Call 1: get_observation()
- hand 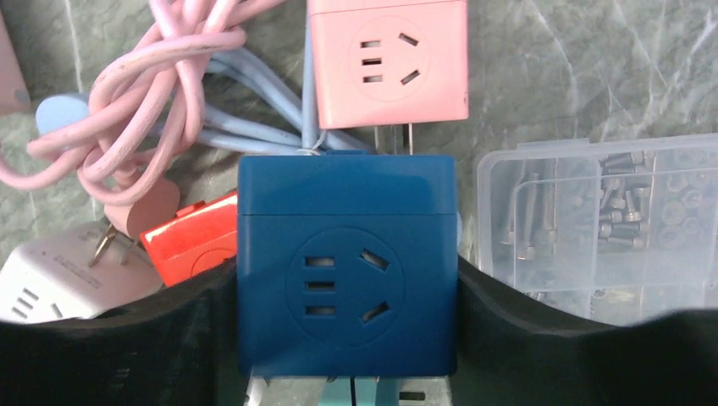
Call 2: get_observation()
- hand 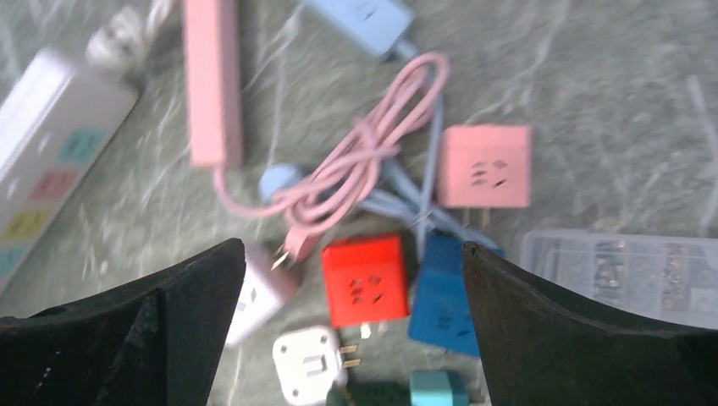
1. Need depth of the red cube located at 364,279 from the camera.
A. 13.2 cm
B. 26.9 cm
B.
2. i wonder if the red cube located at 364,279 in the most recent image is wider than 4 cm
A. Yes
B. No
A.
